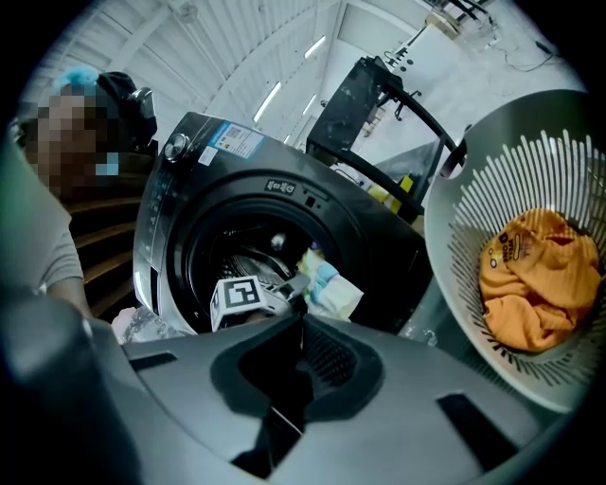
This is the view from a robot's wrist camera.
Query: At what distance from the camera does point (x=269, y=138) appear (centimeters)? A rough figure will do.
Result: The camera is 24 centimeters from point (x=269, y=138).
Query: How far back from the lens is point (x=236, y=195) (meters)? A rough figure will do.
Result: Its depth is about 0.26 meters.
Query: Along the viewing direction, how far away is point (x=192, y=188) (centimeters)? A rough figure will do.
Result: About 23 centimeters.
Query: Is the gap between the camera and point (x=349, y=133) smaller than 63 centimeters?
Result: yes
